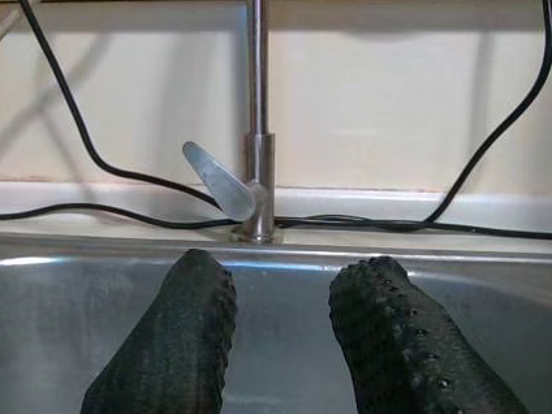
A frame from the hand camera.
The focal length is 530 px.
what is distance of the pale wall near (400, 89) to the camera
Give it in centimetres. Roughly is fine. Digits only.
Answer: 46
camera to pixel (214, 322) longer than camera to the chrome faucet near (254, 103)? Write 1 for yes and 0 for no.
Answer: 0
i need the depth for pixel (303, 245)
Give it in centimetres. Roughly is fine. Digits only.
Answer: 41
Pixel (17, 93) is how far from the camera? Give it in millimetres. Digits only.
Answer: 494
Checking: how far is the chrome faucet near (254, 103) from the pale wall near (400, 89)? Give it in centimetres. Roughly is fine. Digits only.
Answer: 14
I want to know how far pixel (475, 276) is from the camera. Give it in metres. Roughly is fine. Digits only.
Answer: 0.37
